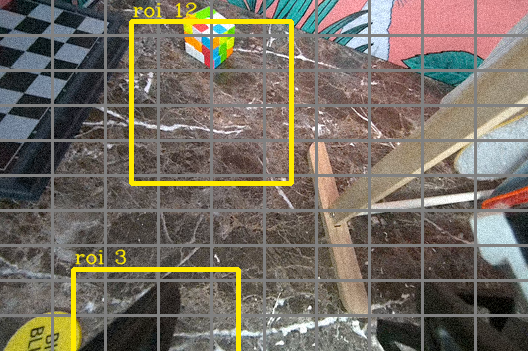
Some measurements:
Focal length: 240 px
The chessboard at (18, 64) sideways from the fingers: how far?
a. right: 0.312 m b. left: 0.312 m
b.
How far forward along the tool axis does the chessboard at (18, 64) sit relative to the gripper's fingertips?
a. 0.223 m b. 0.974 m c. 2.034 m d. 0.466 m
a.
